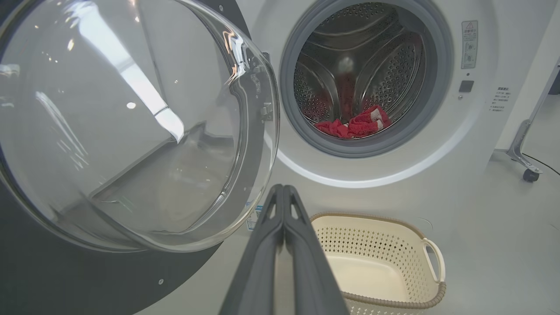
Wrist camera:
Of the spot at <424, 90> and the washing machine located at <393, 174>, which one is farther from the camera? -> washing machine located at <393, 174>
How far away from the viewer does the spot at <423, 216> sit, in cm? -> 54.1
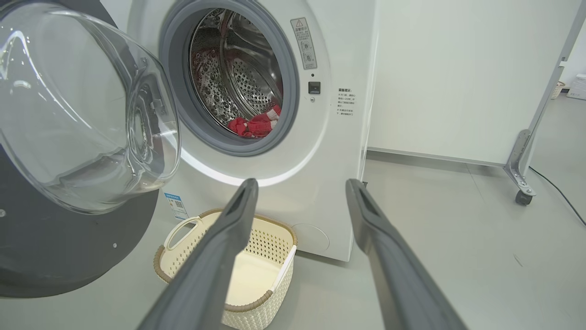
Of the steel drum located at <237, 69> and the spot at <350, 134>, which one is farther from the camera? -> steel drum located at <237, 69>
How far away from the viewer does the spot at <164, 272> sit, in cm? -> 46.0
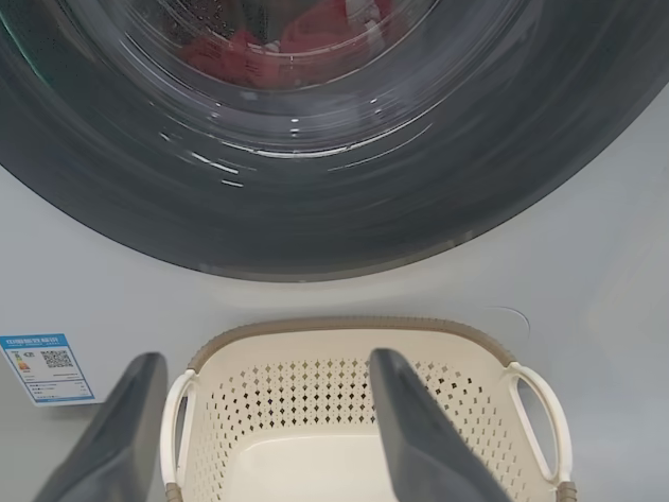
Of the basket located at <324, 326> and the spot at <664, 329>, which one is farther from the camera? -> spot at <664, 329>
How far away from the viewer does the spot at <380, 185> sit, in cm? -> 36.3
